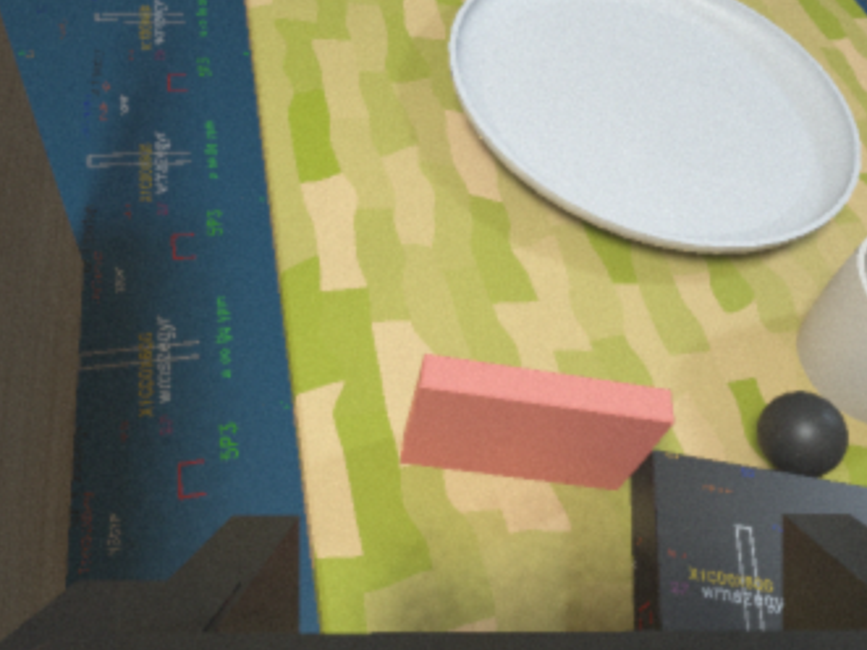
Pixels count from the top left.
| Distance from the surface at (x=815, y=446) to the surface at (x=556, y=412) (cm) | 13cm |
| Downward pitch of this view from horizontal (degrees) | 56° |
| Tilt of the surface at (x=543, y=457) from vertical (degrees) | 0° |
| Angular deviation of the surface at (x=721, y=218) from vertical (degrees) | 90° |
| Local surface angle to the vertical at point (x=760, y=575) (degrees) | 90° |
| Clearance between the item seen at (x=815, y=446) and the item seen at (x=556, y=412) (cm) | 7cm |
